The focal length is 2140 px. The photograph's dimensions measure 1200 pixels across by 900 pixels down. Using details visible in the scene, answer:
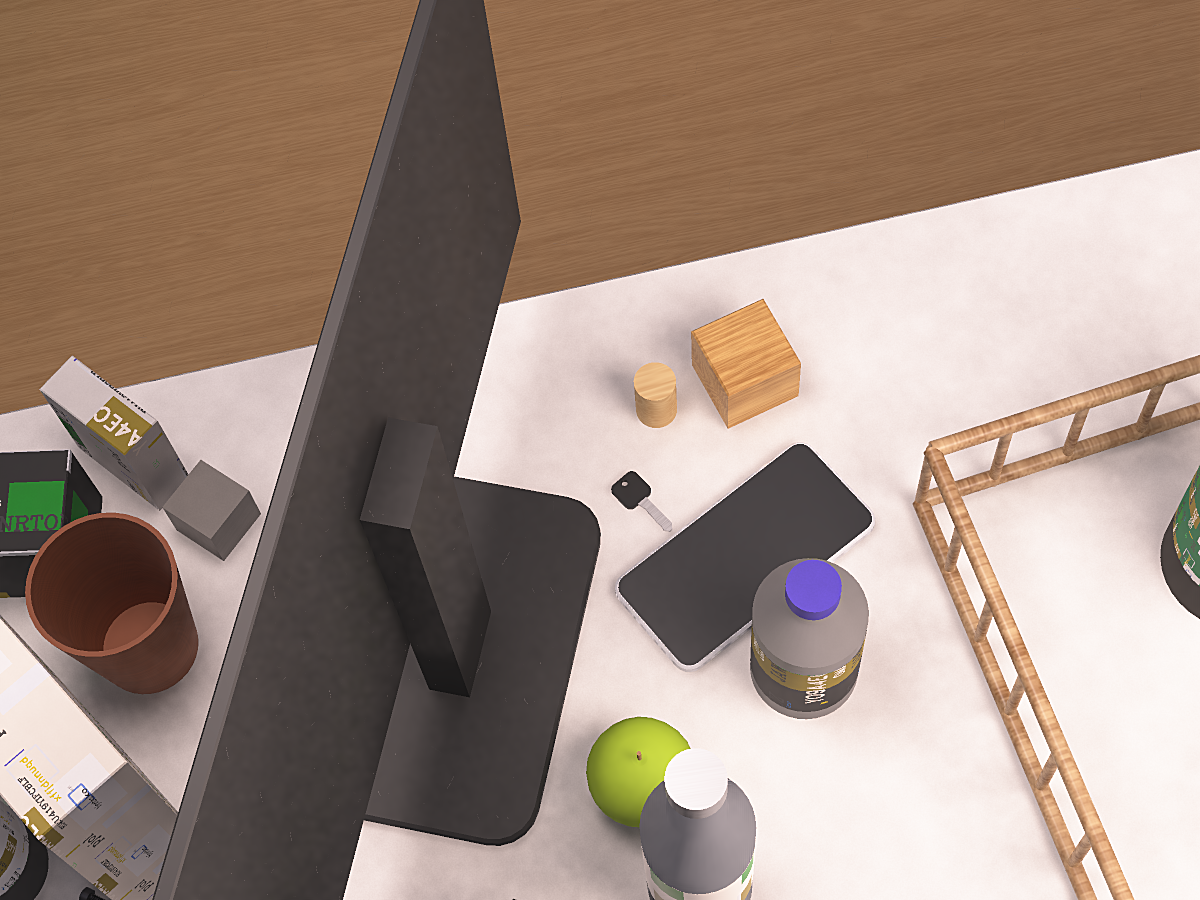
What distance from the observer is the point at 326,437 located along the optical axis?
37.19 inches

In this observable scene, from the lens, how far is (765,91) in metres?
2.50

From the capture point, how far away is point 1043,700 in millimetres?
1169

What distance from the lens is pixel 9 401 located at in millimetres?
2382

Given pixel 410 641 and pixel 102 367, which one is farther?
pixel 102 367

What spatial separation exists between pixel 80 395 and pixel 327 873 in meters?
0.35

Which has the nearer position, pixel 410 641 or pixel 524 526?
pixel 410 641

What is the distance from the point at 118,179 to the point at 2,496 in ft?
4.23

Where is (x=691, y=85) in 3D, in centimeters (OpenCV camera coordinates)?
(10.7, -42.6, 250.4)

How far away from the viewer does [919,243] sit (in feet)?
4.55

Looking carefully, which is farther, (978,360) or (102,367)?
(102,367)

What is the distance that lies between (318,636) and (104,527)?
0.930ft

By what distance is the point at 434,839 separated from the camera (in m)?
1.25

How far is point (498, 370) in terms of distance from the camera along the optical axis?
136.7cm

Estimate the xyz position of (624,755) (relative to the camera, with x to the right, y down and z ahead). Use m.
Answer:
(0.014, 0.171, 1.202)

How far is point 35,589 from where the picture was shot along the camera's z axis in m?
1.21

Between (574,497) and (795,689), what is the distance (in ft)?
0.66
